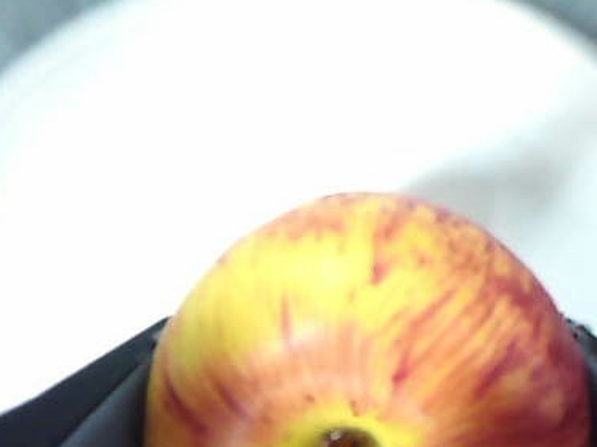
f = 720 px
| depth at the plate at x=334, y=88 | 17 cm |
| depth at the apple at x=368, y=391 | 9 cm |
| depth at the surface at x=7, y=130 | 18 cm |
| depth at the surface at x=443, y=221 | 10 cm |
